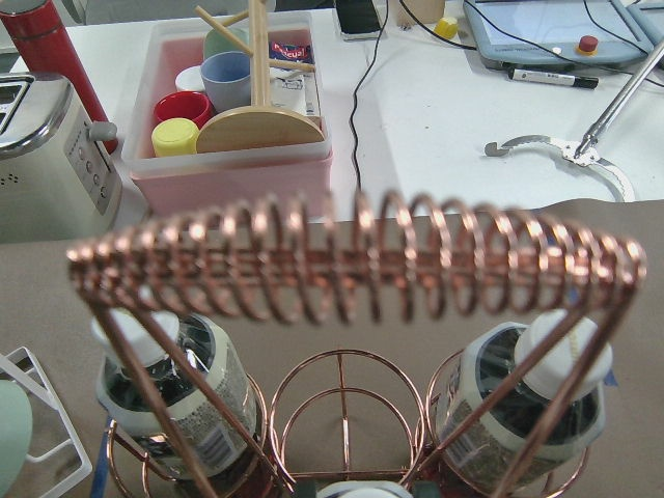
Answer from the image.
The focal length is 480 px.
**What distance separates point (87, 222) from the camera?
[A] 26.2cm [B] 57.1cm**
B

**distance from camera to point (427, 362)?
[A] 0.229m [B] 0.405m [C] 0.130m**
B

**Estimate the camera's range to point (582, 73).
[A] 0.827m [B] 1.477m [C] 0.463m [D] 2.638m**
A

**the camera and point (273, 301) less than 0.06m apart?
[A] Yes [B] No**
B

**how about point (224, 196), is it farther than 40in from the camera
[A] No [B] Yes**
A

